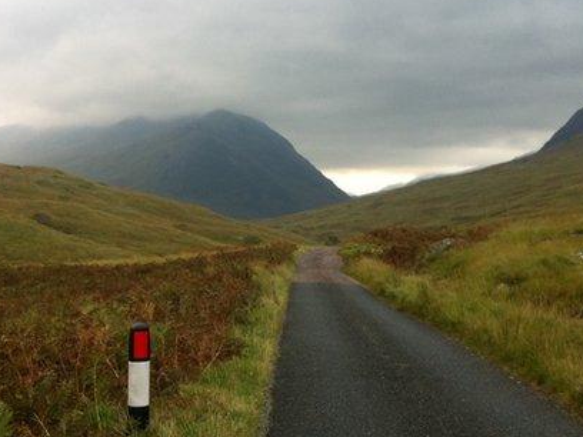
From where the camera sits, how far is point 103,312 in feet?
44.6

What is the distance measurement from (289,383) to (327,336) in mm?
5393

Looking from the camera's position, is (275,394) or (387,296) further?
(387,296)

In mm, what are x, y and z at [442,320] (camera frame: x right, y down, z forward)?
(4473, 3053, 19197)

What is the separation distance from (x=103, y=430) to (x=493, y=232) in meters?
35.2

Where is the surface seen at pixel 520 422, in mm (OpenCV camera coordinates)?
(3316, 2959, 9396)

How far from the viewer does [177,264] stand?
4319cm

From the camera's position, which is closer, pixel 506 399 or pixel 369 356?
pixel 506 399

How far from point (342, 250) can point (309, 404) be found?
5614 cm

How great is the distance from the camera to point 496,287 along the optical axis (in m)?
23.9

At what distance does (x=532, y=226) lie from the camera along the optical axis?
1404 inches

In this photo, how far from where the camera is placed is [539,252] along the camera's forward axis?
2820cm

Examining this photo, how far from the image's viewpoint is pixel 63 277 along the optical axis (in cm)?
4274

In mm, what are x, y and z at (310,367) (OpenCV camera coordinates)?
(380, 2997, 12706)

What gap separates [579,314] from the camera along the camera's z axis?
1907cm

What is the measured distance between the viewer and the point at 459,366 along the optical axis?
13138 mm

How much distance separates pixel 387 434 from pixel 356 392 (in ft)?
7.46

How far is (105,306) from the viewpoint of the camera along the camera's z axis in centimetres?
1492

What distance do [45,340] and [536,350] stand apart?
9.49 meters

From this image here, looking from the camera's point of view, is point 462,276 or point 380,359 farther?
point 462,276

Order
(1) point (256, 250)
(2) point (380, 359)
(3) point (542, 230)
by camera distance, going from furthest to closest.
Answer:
(1) point (256, 250) → (3) point (542, 230) → (2) point (380, 359)

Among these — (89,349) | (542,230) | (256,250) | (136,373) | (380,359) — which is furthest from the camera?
(256,250)

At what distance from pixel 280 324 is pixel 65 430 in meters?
12.5
